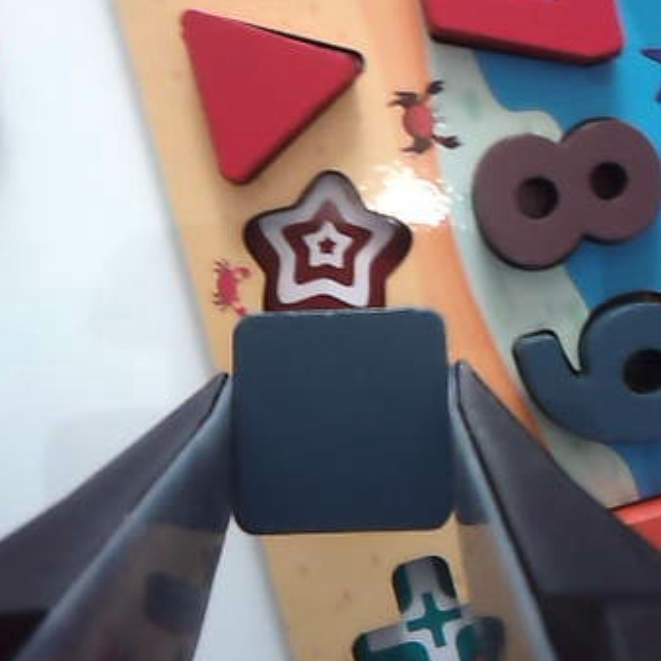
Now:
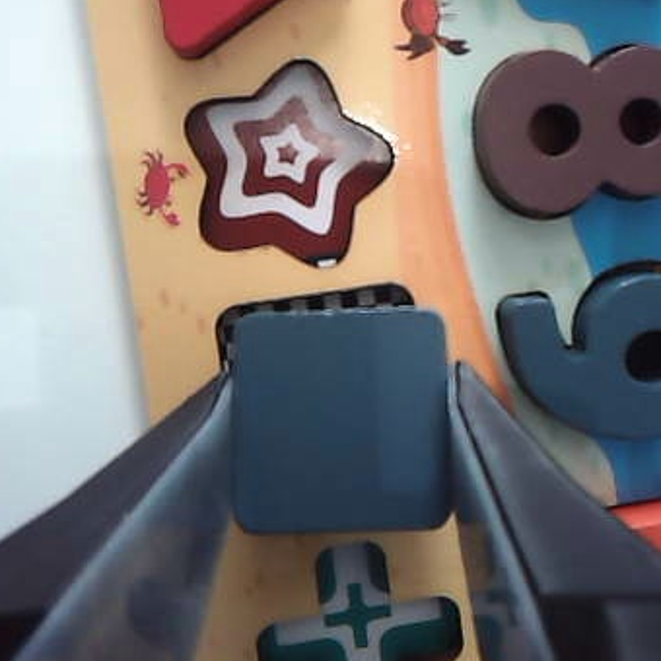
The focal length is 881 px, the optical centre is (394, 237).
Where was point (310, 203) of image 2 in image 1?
[349, 283]
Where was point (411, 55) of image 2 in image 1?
[414, 154]
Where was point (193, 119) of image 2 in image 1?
[249, 230]
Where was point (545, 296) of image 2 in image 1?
[551, 333]
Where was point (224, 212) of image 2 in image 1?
[282, 300]
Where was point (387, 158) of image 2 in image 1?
[406, 238]
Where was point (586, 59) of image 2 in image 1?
[556, 137]
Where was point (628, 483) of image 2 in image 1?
[647, 480]
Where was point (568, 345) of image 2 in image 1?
[576, 370]
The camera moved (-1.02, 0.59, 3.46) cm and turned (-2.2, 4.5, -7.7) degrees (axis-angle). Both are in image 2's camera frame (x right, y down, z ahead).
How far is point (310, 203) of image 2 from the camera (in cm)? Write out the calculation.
In image 1: (349, 283)
Lens distortion: small
Without the rotation = (349, 283) rotated by (2.2, -4.5, 7.7) degrees = (276, 238)
Parallax in y = 238 - 203 = 35 px
Pixels from centre = 238 - 237 = 1 px
Depth = (focal length * move down - pixels from centre * move ahead) / parallax = (881 * 0.59 - 1 * 3.46) / 35 = (519.79 - 3.46) / 35 = 516.33 / 35 = 14.8 cm
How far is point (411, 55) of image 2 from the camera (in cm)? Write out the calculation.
In image 1: (414, 154)
Lens distortion: small
Without the rotation = (414, 154) rotated by (2.2, -4.5, 7.7) degrees = (358, 119)
Parallax in y = 119 - 55 = 64 px
Pixels from centre = 119 - 237 = -118 px
Depth = (focal length * move down - pixels from centre * move ahead) / parallax = (881 * 0.59 - (-118) * 3.46) / 64 = (519.79 - (-408.28)) / 64 = 928.07 / 64 = 14.5 cm
